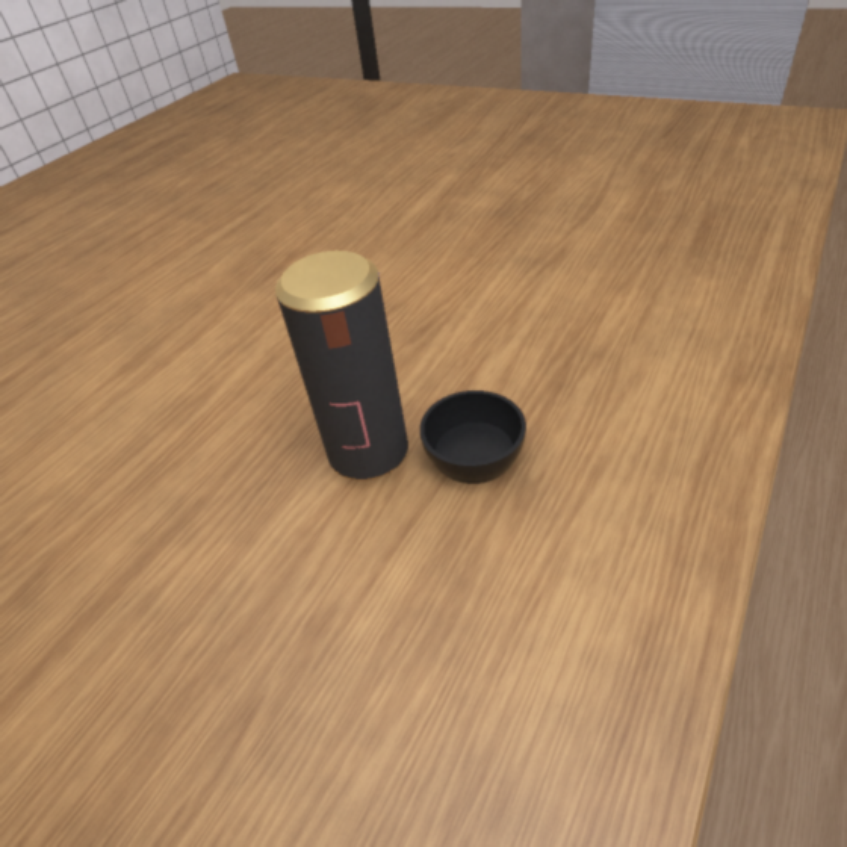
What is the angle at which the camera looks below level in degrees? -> 44
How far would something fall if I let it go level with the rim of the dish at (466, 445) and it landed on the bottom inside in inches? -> 0.8
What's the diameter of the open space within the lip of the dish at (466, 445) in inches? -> 2.3
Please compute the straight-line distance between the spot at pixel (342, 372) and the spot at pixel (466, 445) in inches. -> 4.3
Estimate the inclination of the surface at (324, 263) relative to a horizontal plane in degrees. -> 0
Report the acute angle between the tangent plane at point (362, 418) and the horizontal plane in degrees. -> 90
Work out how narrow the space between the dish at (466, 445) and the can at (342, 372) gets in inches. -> 0.4
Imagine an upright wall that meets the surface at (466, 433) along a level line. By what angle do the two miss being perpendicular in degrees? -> 0
